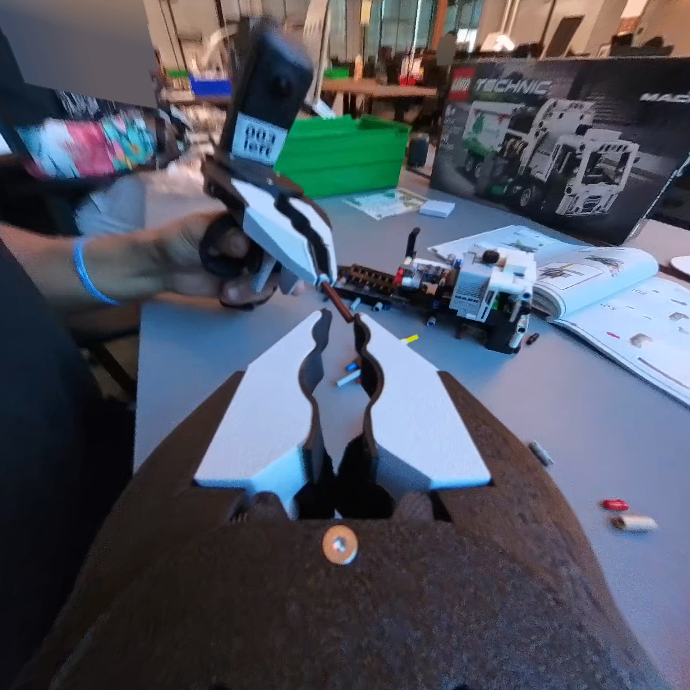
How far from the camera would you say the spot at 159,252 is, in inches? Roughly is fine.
About 10in

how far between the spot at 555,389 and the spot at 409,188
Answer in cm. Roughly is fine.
About 52cm

